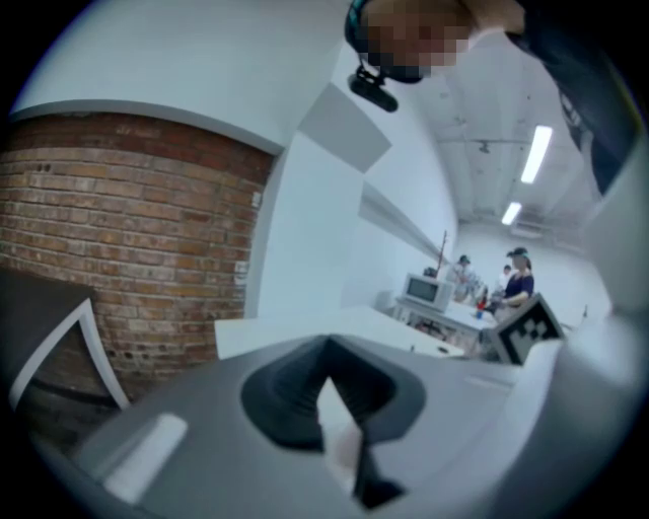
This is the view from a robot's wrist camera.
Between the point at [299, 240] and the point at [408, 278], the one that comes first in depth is the point at [299, 240].
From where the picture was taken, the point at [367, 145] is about 56.5 centimeters away.
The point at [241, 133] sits 41.0 centimeters from the camera.
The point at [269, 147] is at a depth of 50.1 centimeters.
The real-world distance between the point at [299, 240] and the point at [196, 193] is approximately 44.0 centimeters.
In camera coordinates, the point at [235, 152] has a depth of 49.3 centimeters.
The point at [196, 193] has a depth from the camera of 44.5 centimeters.
